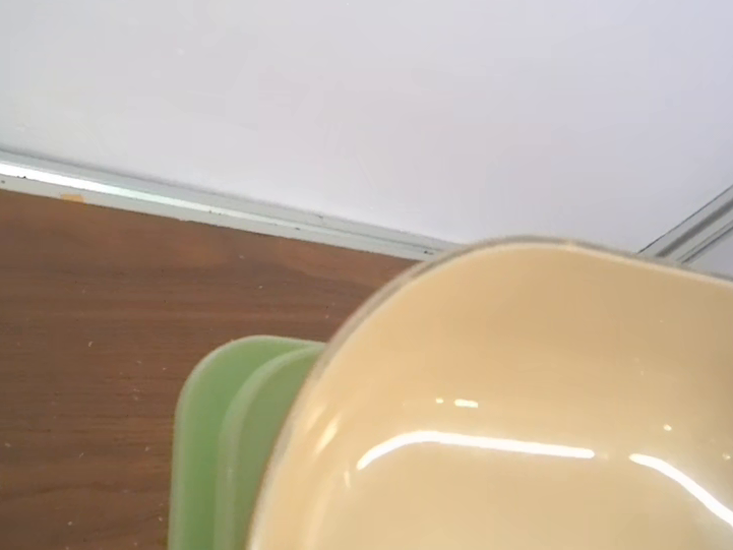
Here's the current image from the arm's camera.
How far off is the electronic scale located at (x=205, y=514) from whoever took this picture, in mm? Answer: approx. 104 mm
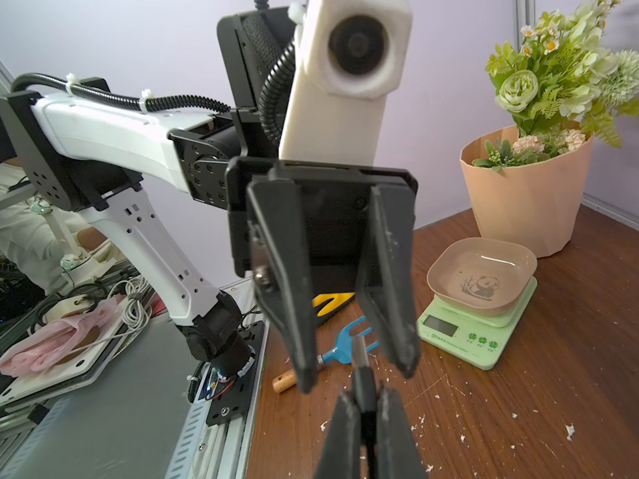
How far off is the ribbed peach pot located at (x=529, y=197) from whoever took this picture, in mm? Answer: approx. 410 mm
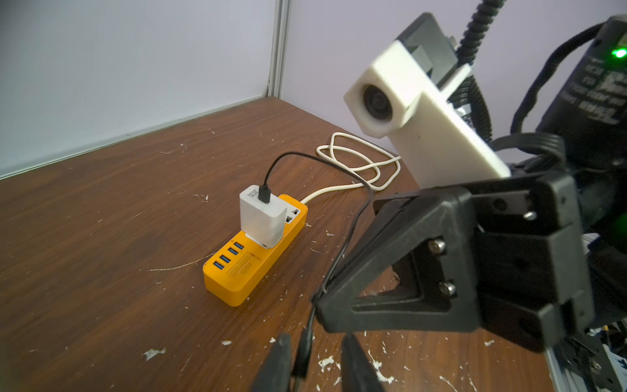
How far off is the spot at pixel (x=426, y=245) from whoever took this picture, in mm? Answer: approx. 106 mm
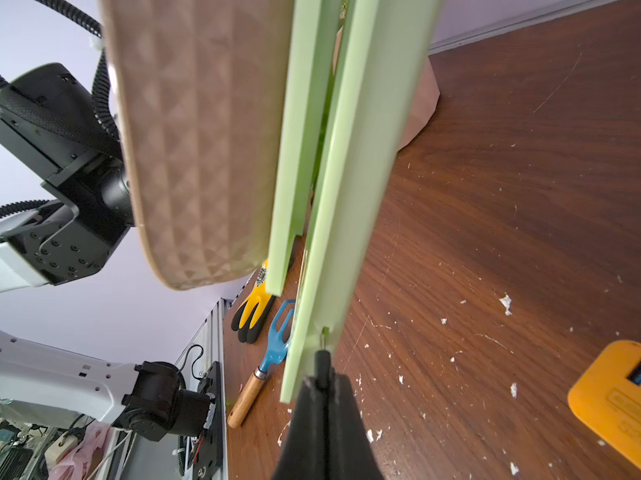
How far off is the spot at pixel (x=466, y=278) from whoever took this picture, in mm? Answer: approx. 253 mm
